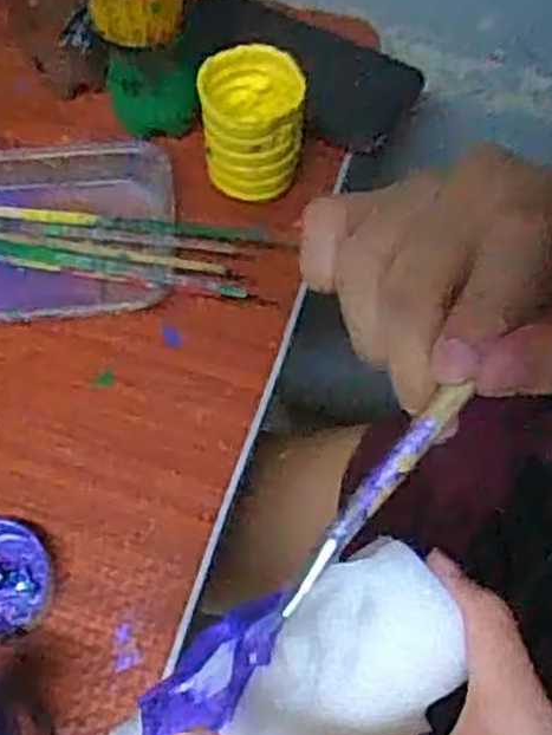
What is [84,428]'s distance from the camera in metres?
0.491

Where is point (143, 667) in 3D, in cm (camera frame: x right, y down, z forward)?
(-6.4, 14.4, 44.1)

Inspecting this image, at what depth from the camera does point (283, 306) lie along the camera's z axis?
52.2 cm

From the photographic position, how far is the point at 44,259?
51.6 centimetres

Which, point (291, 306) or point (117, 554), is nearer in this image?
point (117, 554)

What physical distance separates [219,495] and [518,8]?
357mm

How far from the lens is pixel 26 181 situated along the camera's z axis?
53.5cm

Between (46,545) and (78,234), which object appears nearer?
(46,545)

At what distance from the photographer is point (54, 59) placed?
54.5cm

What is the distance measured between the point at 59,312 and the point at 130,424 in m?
0.071

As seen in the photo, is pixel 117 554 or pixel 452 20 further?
pixel 452 20

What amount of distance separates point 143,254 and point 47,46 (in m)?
0.146

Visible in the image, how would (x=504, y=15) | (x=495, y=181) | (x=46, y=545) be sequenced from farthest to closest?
(x=504, y=15) > (x=46, y=545) > (x=495, y=181)

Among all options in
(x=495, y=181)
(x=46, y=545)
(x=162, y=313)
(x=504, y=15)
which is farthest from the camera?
(x=504, y=15)

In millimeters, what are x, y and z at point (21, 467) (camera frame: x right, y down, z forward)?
(-135, 53, 484)

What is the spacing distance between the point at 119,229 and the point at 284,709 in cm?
32.1

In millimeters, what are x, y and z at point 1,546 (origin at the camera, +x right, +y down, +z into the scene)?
(-137, 89, 457)

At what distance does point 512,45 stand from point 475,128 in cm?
6.4

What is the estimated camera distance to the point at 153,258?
0.494 meters

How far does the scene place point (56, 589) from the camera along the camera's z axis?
0.456 metres

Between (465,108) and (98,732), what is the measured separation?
463mm

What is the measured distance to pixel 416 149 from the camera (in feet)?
2.183

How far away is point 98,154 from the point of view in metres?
0.530
